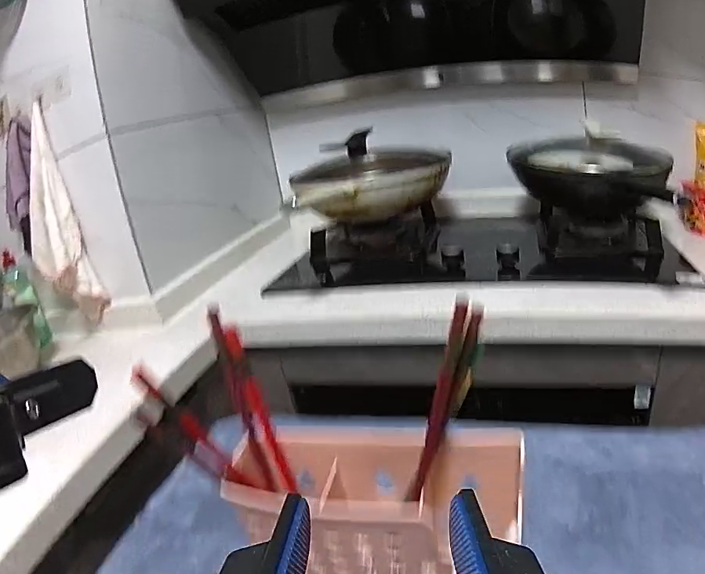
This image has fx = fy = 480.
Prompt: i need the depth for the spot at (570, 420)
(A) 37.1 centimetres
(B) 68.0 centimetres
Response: B

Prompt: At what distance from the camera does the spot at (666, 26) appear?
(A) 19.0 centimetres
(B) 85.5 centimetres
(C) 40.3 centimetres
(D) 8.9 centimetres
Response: B

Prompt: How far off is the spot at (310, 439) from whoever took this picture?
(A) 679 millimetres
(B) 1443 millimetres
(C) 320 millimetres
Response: C

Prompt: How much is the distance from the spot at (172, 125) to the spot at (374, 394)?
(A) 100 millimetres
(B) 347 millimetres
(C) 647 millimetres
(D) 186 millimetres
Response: C

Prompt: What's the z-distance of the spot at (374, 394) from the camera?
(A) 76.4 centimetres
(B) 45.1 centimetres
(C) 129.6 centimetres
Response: A

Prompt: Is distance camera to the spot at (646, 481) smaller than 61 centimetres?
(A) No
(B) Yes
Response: B

